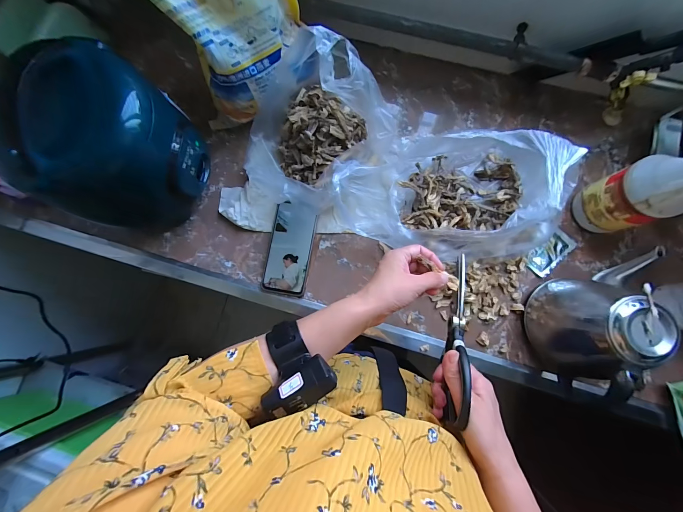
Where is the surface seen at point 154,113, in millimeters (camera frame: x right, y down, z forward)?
(-250, -191, 389)

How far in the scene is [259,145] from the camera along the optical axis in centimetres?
49.2

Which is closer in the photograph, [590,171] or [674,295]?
[674,295]

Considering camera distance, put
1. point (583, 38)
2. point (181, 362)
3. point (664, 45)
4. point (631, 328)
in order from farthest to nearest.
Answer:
point (583, 38) → point (664, 45) → point (631, 328) → point (181, 362)

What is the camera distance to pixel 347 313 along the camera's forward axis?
1.011 ft

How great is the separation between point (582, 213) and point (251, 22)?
609 mm

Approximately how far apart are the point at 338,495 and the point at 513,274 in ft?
1.498

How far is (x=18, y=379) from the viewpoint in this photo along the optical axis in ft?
2.559

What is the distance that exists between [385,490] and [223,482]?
0.112 meters

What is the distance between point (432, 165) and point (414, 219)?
0.109m

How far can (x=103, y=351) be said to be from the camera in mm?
1056

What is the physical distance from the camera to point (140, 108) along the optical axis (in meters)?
0.378

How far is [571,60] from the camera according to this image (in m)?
0.463

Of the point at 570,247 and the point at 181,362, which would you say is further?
the point at 570,247

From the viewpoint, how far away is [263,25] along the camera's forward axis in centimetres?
42.1

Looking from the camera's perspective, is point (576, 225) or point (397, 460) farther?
point (576, 225)

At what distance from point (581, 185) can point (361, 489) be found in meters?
0.604

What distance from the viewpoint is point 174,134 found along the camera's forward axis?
0.423 metres

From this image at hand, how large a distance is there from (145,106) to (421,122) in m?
0.447

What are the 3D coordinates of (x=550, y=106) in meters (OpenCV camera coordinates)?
(0.415, -0.297, 0.577)

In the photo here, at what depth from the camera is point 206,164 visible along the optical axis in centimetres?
50.1

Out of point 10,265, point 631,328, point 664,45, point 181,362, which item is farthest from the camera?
point 10,265

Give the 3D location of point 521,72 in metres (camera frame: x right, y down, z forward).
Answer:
(0.344, -0.350, 0.556)
